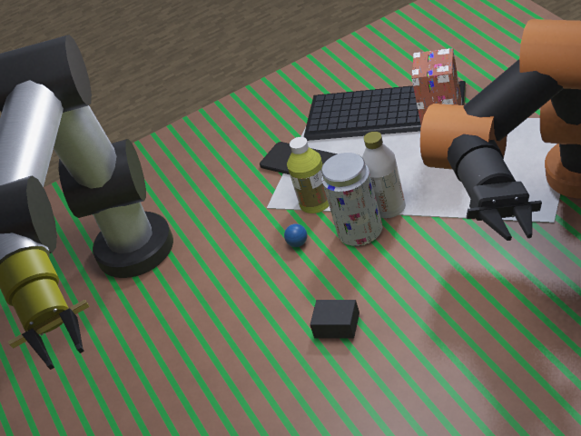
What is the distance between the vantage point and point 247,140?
214.6 cm

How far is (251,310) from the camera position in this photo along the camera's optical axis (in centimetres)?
179.9

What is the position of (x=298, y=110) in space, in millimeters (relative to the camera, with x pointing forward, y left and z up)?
(2180, -15, 214)

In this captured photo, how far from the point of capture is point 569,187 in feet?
5.885

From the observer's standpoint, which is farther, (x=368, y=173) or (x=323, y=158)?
(x=323, y=158)

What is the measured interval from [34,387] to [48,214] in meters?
0.389

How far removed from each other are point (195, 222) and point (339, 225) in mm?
304

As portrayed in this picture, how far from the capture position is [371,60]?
2.248m

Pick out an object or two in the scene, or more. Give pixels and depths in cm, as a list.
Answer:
- keyboard [365,113]: 208.8 cm
- box [334,319]: 169.5 cm

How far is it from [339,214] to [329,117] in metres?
0.354

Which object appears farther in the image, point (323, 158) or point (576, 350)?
point (323, 158)

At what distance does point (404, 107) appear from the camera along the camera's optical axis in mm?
2072

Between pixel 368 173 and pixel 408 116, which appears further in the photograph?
pixel 408 116

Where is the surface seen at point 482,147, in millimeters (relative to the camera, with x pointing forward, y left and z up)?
(1616, -283, 104)

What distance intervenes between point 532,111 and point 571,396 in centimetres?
42.3

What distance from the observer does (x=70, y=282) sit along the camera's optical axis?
6.428ft

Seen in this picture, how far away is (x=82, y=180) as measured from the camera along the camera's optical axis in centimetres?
179.9

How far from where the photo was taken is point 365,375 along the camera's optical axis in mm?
1641
